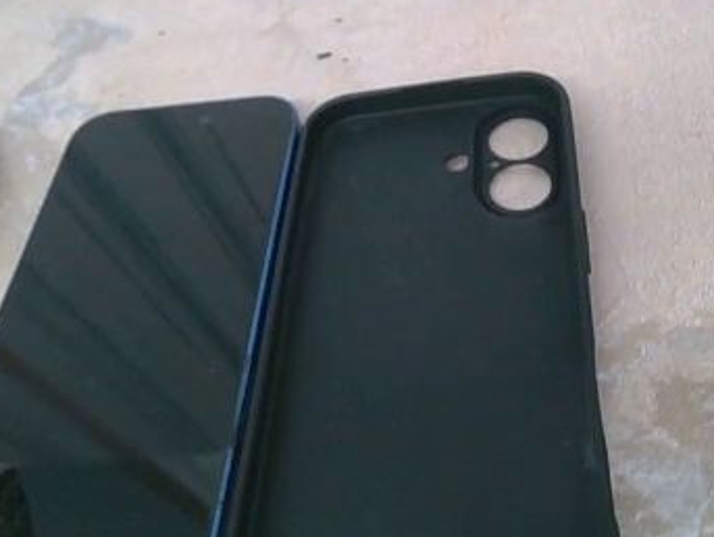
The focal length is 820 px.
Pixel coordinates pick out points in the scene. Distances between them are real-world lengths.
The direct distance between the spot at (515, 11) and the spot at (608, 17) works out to 3 cm.
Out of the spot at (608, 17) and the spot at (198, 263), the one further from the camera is the spot at (608, 17).
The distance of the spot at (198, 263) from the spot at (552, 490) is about 10 cm.
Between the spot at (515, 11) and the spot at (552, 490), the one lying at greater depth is the spot at (515, 11).
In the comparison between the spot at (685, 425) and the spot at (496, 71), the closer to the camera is the spot at (685, 425).
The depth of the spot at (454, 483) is 17 cm.
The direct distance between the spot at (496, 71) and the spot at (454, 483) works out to 13 cm.
